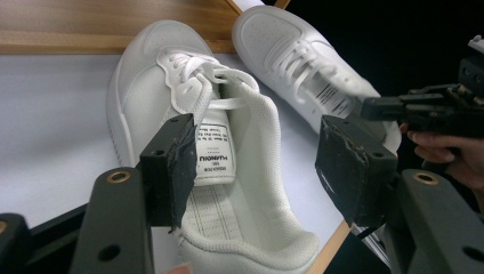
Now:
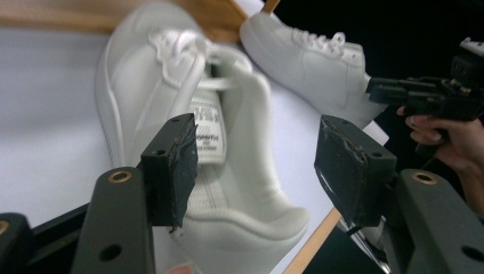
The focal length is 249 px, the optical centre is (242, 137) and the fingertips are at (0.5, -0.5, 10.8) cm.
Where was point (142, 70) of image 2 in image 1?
[151, 92]
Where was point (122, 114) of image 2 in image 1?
[134, 136]
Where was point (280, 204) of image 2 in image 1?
[290, 226]
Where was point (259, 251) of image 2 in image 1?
out of view
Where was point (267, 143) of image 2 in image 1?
[275, 162]
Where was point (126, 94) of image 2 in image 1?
[136, 117]
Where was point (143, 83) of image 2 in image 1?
[153, 106]
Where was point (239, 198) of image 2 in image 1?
[249, 216]
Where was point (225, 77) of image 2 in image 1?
[233, 96]
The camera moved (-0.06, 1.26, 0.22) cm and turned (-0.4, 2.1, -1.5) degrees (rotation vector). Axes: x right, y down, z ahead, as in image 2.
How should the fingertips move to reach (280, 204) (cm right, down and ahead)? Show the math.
In image 1: (290, 226)
Lens distortion: small
Corrected for the turn = (290, 226) rotated by (0.4, -2.1, 1.5) degrees = (278, 225)
Disparity in y = 225 − 204 = 21 px
Pixels from centre = 225 − 137 = 88 px
Depth = (focal length × move down − pixels from centre × move ahead) ÷ disparity = (249 × 1.26 − 88 × 0.22) ÷ 21 = (313.74 − 19.36) ÷ 21 = 294.38 ÷ 21 = 14.0 cm
Right of the camera = (x − centre x) × depth ÷ focal length = (280 − 242) × 14.0 ÷ 249 = 2.1 cm
Down from the camera = (y − centre y) × depth ÷ focal length = (204 − 137) × 14.0 ÷ 249 = 3.8 cm
From the fingertips = (right, down, depth) − fingertips = (2.1, 3.8, 14.0) − (0.5, -0.5, 10.8) = (1.6, 4.3, 3.2) cm
Is that point where the fingertips would close? no
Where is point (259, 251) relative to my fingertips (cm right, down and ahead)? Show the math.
In image 1: out of view, so can't triangulate
Depth by eye ≈ 10.1 cm
Right of the camera = (x − centre x) × depth ÷ focal length = (259 − 242) × 10.1 ÷ 249 = 0.7 cm
Down from the camera = (y − centre y) × depth ÷ focal length = (251 − 137) × 10.1 ÷ 249 = 4.6 cm
From the fingertips = (right, down, depth) − fingertips = (0.7, 4.6, 10.1) − (0.5, -0.5, 10.8) = (0.2, 5.1, -0.7) cm
Is that point where the fingertips would close? no
